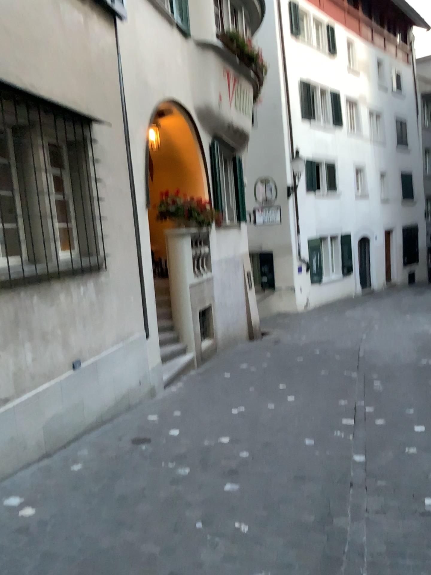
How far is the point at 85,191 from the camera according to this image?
4.75m

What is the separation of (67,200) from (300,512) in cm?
324

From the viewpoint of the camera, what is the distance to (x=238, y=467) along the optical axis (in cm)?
367

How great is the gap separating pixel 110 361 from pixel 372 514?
299cm

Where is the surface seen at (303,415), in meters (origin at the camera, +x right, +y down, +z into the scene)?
(0.90, 1.37, 4.88)

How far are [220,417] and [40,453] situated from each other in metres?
1.81

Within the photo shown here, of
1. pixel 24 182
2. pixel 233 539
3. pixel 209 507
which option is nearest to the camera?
pixel 233 539

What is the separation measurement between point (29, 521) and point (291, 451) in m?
2.09

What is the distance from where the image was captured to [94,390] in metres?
4.66

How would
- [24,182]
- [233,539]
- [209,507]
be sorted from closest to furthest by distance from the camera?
[233,539], [209,507], [24,182]

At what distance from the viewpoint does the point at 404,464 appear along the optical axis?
3.61m

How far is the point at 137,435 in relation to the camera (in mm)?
4426

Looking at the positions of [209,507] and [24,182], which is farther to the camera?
[24,182]

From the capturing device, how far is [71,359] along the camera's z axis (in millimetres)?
4320

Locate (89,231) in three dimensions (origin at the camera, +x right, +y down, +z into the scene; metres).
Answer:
(-1.25, -0.50, 4.80)

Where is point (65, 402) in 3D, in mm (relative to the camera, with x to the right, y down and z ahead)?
(-1299, 1050, 4160)

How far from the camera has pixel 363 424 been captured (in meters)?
4.54

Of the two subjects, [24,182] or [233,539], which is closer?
[233,539]

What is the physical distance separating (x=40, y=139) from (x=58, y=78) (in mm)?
747

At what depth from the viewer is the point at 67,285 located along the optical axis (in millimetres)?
4312

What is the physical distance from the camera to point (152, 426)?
468 centimetres

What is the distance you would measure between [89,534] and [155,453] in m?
1.32
